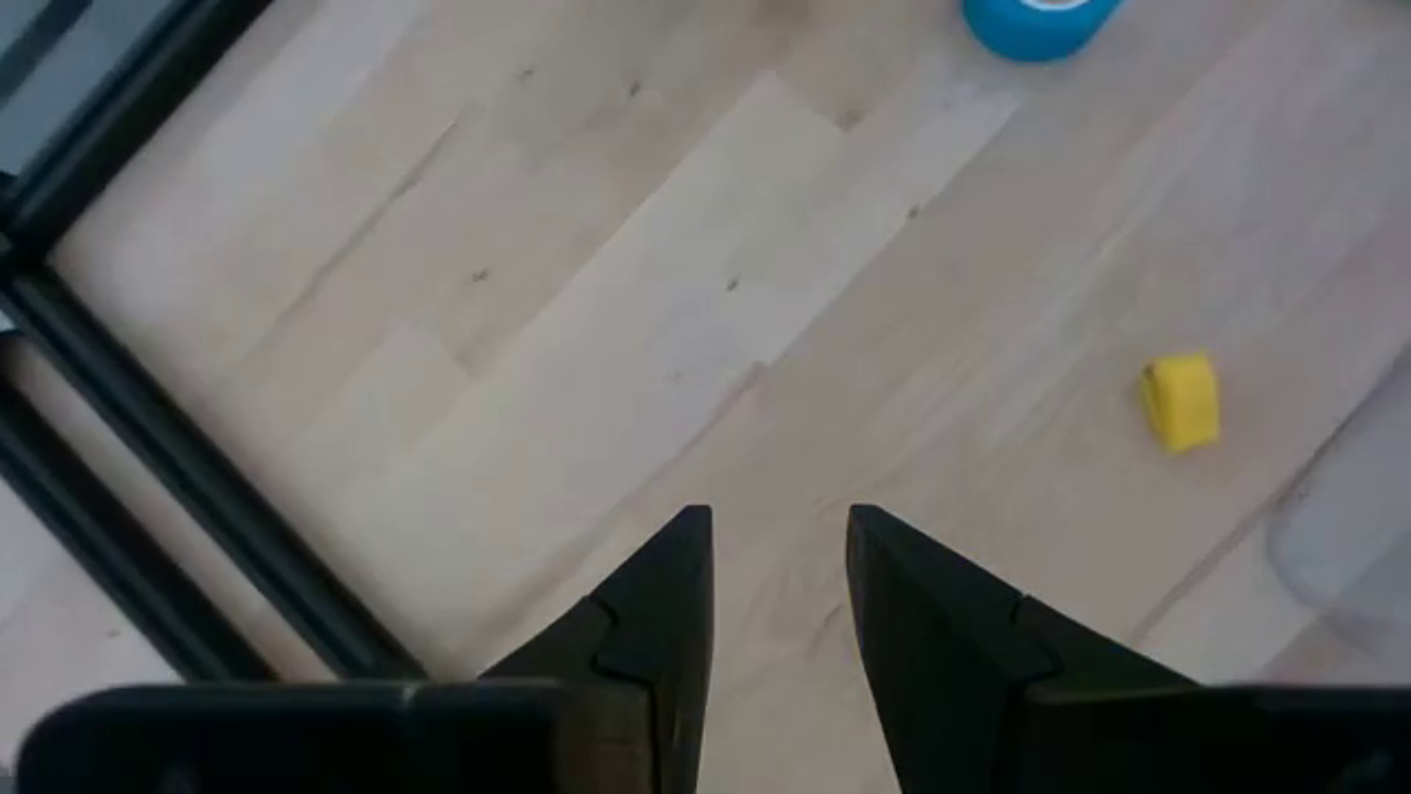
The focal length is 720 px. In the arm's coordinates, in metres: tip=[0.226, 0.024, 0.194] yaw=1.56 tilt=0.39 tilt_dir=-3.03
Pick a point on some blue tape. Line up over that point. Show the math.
Blue tape: pixel (1030, 31)
Spot straight below the gripper: (761, 466)
Error right in the picture ≈ 0.111 m
Error up in the picture ≈ 0.178 m
Picture right, in the arm's axes = (cos(yaw), sin(yaw)) = (cos(1.56), sin(1.56)) = (0.011, 1.000)
Picture up, in the arm's axes = (-sin(yaw), cos(yaw)) = (-1.000, 0.011)
Move = error right × picture right + error up × picture up = 0.111 × (0.011, 1.000) + 0.178 × (-1.000, 0.011) = (-0.177, 0.113) m
Target = tip + move = (0.226, 0.024) + (-0.177, 0.113) = (0.049, 0.137) m
Length of the move = √((-0.177)² + 0.113²) = 0.210 m
Lined up already (within 0.02 m)? 0.210 ≥ 0.02, so no
